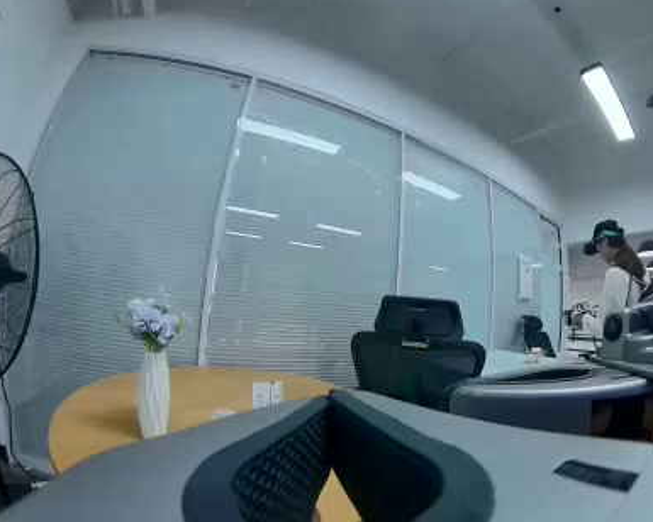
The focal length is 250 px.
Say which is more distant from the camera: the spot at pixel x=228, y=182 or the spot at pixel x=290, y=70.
The spot at pixel x=290, y=70.

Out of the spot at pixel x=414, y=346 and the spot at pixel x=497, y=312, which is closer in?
The spot at pixel x=414, y=346.

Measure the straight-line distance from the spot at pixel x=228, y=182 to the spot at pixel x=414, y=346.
117 cm.

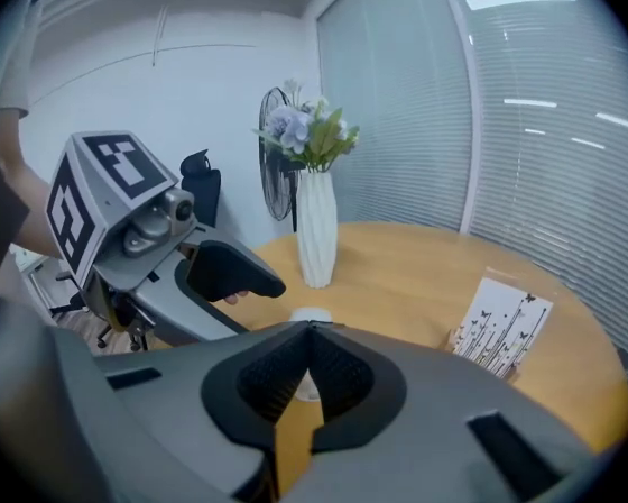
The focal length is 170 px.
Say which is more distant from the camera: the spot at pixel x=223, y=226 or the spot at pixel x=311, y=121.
The spot at pixel x=223, y=226.

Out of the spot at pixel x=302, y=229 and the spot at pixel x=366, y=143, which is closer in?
The spot at pixel x=302, y=229.

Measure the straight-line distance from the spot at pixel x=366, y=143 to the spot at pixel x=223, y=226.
122 cm.

